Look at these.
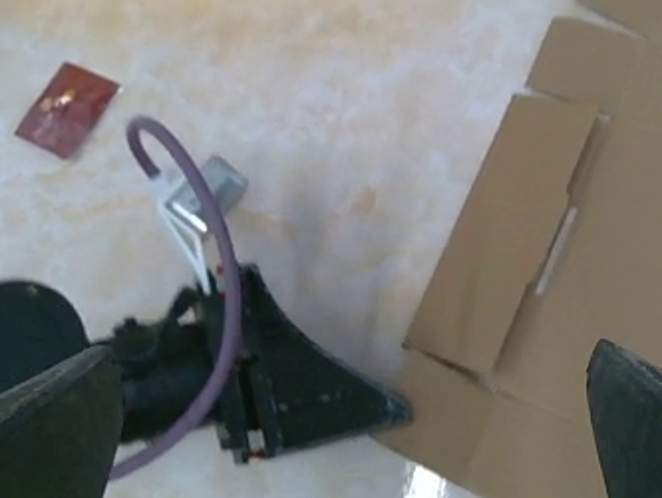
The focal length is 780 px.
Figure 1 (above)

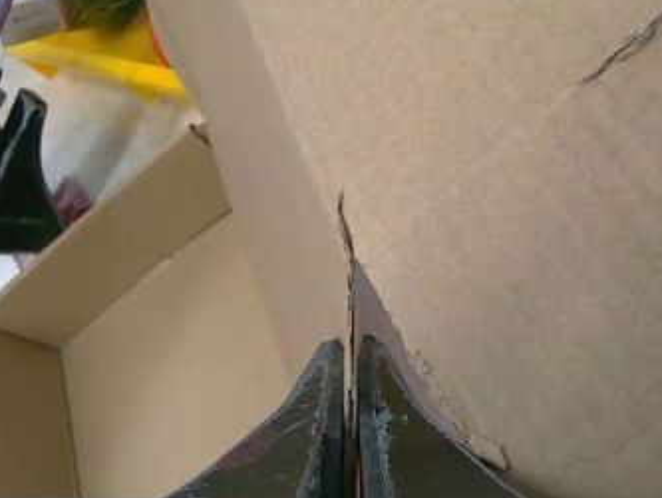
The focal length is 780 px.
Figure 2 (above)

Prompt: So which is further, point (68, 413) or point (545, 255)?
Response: point (68, 413)

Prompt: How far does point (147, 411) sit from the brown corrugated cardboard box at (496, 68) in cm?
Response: about 35.3 cm

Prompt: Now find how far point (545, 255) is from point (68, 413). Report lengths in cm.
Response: about 40.4 cm

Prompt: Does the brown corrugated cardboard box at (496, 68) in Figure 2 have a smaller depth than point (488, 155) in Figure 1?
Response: yes

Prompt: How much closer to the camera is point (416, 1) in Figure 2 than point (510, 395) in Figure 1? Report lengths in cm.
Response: 29.6 cm

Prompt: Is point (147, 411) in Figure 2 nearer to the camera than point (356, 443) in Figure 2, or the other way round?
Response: point (356, 443) in Figure 2

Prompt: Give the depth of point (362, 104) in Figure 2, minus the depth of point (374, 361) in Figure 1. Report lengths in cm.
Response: -33.3 cm

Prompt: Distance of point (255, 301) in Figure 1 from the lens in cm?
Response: about 40.9 cm

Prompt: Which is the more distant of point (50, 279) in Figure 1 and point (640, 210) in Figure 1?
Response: point (50, 279) in Figure 1

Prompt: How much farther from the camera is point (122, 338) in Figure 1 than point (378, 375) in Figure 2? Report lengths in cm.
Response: 27.4 cm

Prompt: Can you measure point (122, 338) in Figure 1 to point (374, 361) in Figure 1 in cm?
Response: about 15.4 cm

